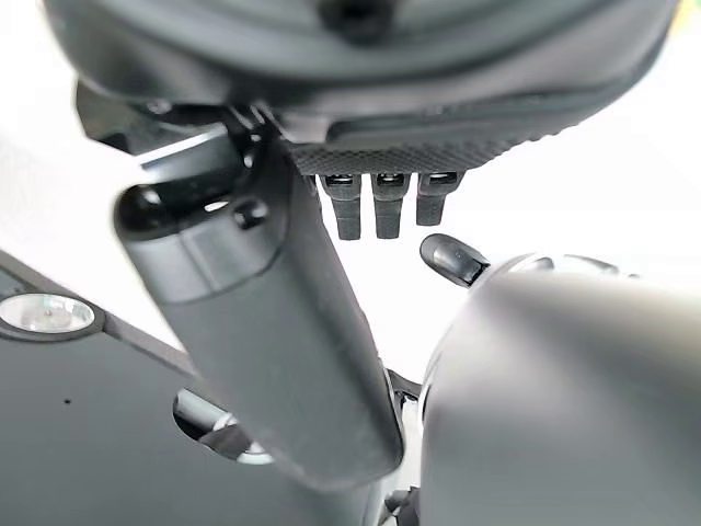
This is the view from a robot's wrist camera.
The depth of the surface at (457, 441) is 7 cm.
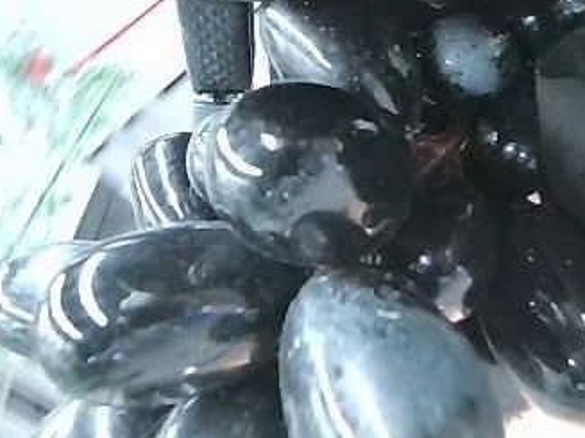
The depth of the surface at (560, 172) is 7 cm.
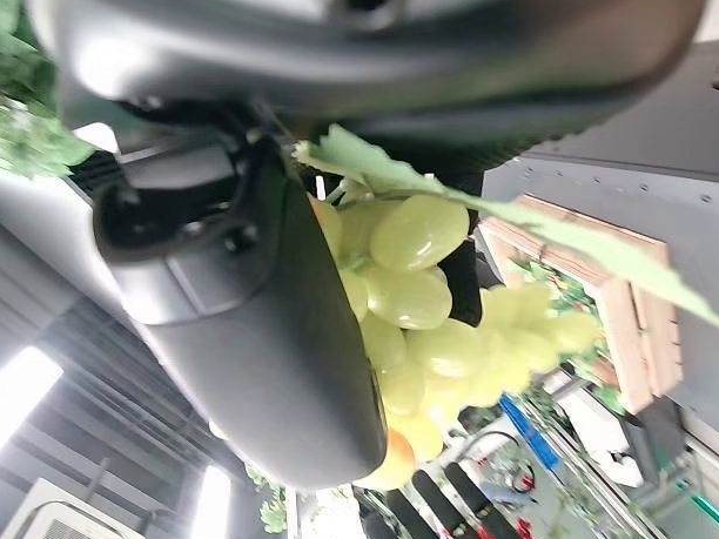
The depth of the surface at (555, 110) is 5 cm.
